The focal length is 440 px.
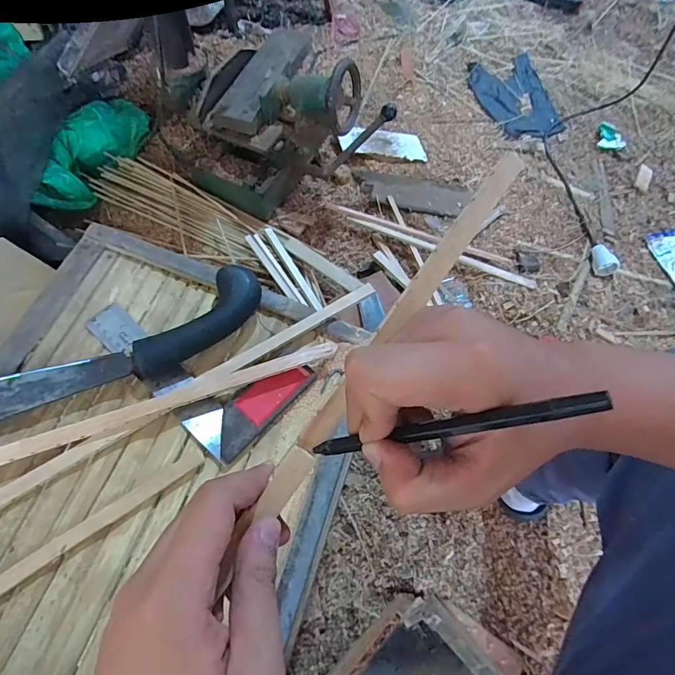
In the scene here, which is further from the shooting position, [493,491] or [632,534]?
[632,534]

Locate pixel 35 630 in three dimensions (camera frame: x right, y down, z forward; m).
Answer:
(-0.225, 0.218, 0.328)

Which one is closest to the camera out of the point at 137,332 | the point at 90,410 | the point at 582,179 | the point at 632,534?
the point at 632,534

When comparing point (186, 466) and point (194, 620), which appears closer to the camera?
point (194, 620)

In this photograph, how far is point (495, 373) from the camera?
0.171m

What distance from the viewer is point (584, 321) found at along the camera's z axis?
91.9cm

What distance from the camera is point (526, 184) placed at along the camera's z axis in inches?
42.57

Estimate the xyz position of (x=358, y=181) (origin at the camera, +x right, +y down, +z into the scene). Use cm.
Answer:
(4.7, -35.2, 100.1)

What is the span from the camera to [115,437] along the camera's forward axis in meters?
0.387

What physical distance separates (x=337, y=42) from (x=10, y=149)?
0.887 metres

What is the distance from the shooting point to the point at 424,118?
1.159m

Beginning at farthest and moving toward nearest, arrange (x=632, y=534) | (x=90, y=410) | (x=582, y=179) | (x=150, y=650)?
(x=582, y=179)
(x=90, y=410)
(x=632, y=534)
(x=150, y=650)

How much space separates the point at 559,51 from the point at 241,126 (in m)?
1.063

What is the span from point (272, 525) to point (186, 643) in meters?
0.064

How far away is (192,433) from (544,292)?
80.4cm

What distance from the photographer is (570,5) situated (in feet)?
4.638

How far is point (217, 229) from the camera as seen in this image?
2.878ft

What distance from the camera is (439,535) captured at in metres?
0.722

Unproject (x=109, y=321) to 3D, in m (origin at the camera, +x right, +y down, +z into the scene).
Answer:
(-0.227, -0.016, 0.440)

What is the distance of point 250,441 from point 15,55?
36.58 inches

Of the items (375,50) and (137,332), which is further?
(375,50)

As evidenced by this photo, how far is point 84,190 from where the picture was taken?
86.9 cm

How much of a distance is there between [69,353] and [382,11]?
1437 mm
